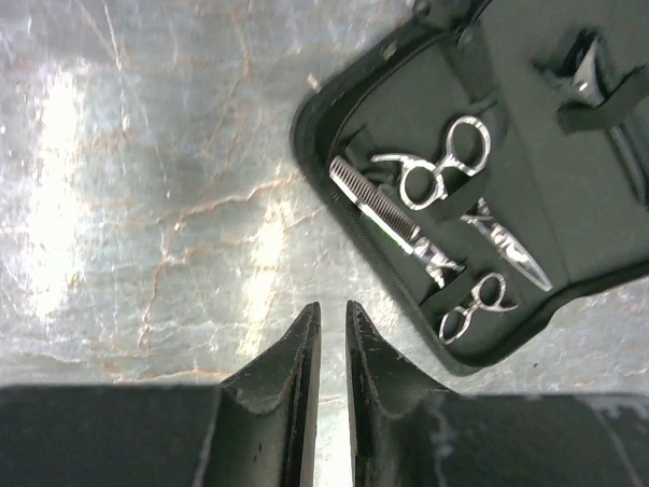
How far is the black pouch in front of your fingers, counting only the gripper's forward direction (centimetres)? 11.7 centimeters
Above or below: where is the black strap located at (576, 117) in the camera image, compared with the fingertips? above
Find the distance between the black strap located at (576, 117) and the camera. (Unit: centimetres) 21.8 centimeters
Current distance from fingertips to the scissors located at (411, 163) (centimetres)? 9.8 centimeters
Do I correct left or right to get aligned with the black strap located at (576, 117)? right
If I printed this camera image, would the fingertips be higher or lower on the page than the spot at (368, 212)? lower
